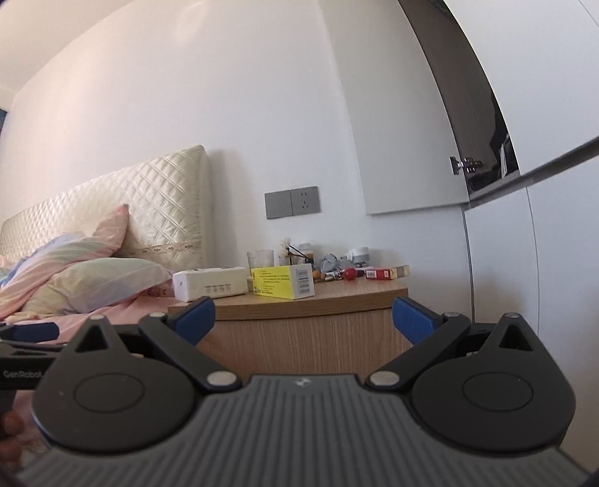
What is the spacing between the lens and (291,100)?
0.91m

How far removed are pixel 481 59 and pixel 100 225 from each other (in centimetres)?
118.6

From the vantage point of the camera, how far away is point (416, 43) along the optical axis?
2.733ft

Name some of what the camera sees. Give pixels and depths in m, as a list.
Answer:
- red pack (380,274): 0.528 m
- white tissue pack (210,283): 0.504 m
- wooden nightstand (300,333): 0.400 m
- yellow box (283,282): 0.436 m

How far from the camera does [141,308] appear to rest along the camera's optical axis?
523mm

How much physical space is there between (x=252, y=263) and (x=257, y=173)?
31.7 centimetres

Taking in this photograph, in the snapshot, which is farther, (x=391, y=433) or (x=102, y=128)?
(x=102, y=128)

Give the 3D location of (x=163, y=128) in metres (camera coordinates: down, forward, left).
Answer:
(-0.424, 0.980, 0.578)

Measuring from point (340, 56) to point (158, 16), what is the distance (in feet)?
3.82

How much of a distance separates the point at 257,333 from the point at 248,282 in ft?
0.64

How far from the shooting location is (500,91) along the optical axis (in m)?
0.43

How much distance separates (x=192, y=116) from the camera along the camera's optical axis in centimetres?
96.5

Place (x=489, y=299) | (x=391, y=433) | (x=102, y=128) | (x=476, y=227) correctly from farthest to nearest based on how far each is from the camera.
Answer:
(x=102, y=128) > (x=476, y=227) > (x=489, y=299) > (x=391, y=433)

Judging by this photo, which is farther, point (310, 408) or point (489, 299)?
point (489, 299)

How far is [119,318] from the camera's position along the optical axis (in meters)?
0.43

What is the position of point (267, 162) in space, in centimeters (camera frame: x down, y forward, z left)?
(-23.1, 90.6, 12.2)

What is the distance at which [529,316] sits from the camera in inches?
17.77

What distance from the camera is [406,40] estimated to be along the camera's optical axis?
840 mm
